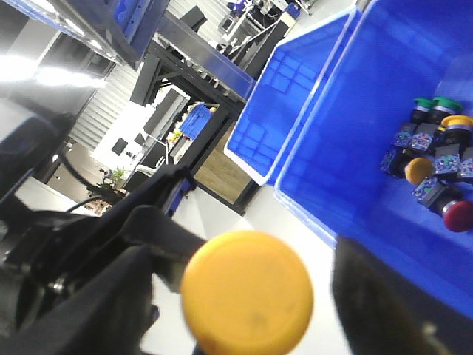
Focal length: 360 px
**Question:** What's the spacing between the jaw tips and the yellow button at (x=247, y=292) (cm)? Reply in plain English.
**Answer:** Straight-line range from the fingertips to the yellow button at (x=247, y=292): 1.5 centimeters.

